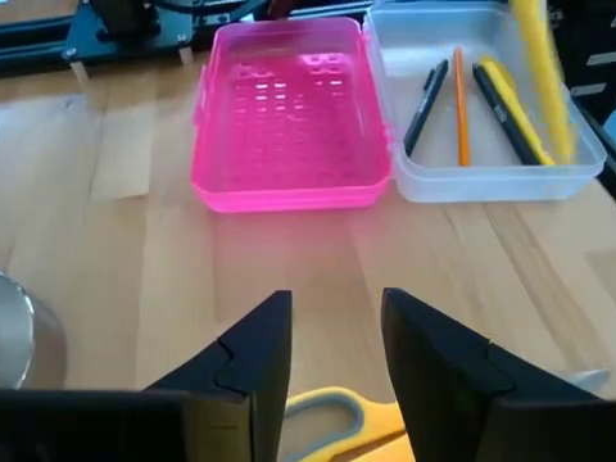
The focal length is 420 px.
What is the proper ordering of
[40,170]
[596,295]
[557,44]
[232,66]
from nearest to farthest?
[596,295], [40,170], [232,66], [557,44]

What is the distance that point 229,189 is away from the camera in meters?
0.306

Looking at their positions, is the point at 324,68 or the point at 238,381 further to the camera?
the point at 324,68

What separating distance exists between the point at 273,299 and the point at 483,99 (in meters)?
0.340

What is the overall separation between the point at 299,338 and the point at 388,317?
15.1 cm

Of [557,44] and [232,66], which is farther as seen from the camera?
[557,44]

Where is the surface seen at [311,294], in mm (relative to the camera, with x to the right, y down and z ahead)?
(2, 40, 260)

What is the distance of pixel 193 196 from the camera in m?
0.310

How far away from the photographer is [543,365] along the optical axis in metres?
0.234

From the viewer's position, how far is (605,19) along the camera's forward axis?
434mm

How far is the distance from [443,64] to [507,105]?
0.241 ft

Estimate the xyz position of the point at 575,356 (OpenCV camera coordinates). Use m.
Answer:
(0.149, 0.070, 0.237)

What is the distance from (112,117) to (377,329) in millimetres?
301

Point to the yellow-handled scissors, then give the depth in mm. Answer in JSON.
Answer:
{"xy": [340, 421], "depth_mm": 213}

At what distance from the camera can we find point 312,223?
0.294 meters

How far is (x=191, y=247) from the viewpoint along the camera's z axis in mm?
282

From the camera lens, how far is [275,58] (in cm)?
39.3

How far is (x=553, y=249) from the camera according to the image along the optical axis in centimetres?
28.1
